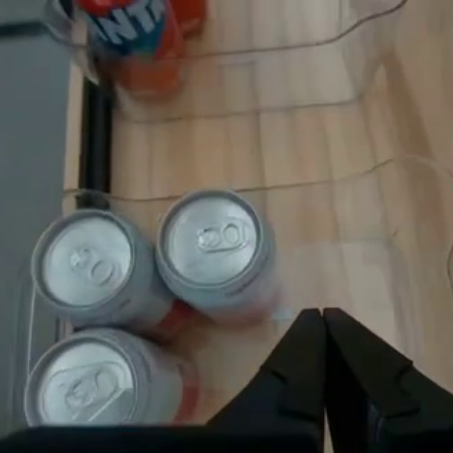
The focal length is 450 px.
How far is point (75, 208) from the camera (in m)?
0.358
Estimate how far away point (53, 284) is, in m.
0.226
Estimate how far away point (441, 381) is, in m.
0.319
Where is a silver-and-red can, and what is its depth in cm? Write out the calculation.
Pixel: (94, 269)
Opposite edges: (71, 322), (150, 242)
Apparent span = √((150 − 71)² + (322 − 242)²) = 112 px
Actual span ≈ 5.5 cm
Depth = focal length × actual span ÷ apparent span = 450 × 5.5 ÷ 112 = 22.1 cm
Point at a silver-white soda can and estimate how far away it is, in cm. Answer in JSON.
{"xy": [218, 236], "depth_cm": 22.9}
